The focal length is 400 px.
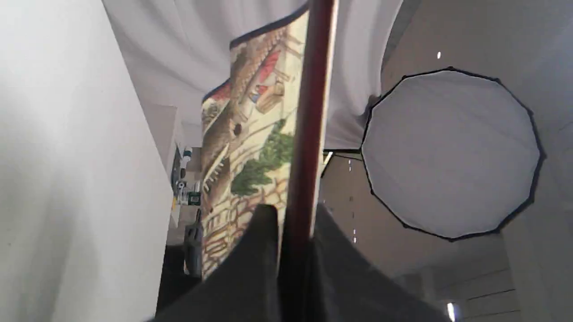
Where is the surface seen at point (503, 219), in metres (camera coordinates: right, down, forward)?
(1.286, 0.476, 2.360)

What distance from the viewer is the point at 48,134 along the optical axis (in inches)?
11.43

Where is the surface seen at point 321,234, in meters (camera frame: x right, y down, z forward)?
(0.009, 0.023, 0.097)

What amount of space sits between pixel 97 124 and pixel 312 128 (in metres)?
0.34

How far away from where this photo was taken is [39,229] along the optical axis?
0.29m

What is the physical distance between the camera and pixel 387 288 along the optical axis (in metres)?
0.07

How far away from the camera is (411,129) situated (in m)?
2.46

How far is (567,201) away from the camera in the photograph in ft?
11.16

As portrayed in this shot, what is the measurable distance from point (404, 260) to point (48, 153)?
18.032ft

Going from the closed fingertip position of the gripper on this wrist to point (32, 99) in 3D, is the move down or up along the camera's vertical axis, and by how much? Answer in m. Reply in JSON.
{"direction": "up", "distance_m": 0.054}

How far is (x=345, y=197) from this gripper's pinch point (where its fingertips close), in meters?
6.17

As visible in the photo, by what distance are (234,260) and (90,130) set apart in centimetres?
33.6

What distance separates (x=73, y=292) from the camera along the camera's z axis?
361 mm

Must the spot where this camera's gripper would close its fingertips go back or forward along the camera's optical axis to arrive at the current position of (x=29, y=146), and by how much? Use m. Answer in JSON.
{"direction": "forward", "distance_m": 0.143}

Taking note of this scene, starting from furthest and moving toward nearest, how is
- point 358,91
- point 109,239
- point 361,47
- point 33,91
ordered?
point 358,91, point 361,47, point 109,239, point 33,91

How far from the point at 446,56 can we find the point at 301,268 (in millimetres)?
4459

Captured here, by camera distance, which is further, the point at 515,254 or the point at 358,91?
the point at 515,254

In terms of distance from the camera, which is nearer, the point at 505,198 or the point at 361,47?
the point at 361,47

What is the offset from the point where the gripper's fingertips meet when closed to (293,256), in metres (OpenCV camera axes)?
(0.001, 0.000, -0.022)

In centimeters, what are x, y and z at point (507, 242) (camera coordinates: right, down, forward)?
(222.0, 103.0, 399.4)

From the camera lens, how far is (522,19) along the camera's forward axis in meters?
3.40

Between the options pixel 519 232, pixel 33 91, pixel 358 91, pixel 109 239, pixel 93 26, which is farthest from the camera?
pixel 519 232

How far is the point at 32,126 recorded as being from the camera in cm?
26.7

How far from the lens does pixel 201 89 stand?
1889mm

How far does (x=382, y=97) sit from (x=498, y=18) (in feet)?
6.17

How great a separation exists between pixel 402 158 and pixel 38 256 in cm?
233.0

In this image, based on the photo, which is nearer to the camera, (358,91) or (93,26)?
(93,26)
